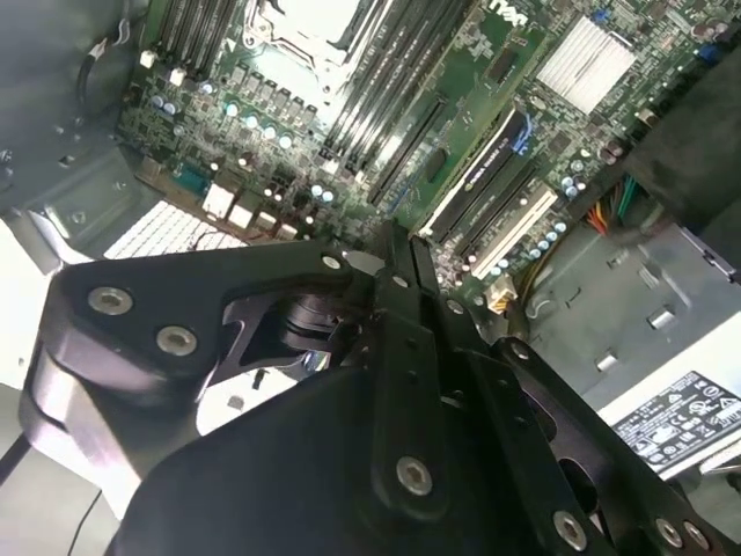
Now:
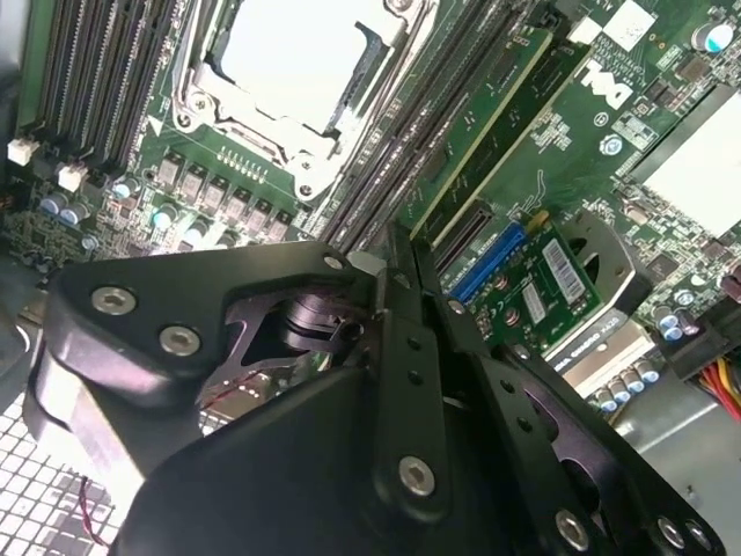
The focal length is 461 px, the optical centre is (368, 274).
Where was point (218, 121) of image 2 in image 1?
[272, 40]
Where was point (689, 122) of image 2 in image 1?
[563, 37]
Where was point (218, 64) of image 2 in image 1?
[275, 2]
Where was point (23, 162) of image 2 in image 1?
[149, 65]
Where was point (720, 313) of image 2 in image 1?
[600, 175]
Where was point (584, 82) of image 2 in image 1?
[498, 13]
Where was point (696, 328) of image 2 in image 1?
[584, 185]
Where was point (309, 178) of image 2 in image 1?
[329, 80]
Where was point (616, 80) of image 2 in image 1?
[517, 11]
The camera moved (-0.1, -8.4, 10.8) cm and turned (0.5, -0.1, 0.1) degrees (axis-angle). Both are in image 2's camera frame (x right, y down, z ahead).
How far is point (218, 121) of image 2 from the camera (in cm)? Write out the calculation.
Match in image 1: (272, 40)
Lens distortion: small
Without the rotation = (272, 40) rotated by (-0.5, 0.1, -0.1) degrees = (273, 45)
Disparity in y = 45 - 121 = -76 px
Pixels from centre = 45 - 274 = -229 px
Depth = (focal length × move down - pixels from centre × move ahead) / disparity = (461 × (-8.4) - (-229) × 10.8) / (-76) = (-3872.4 - (-2473.2)) / (-76) = -1399.2 / (-76) = 18.4 cm
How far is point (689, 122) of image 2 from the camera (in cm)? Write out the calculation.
Match in image 1: (563, 37)
Lens distortion: small
Without the rotation = (563, 37) rotated by (-0.5, 0.1, -0.1) degrees = (563, 42)
Disparity in x = 563 - 689 = -126 px
Pixels from centre = 563 - 368 = 195 px
Depth = (focal length × move right - pixels from centre × move ahead) / disparity = (461 × (-0.1) - 195 × 10.8) / (-126) = (-46.1 - 2106) / (-126) = -2152.1 / (-126) = 17.1 cm
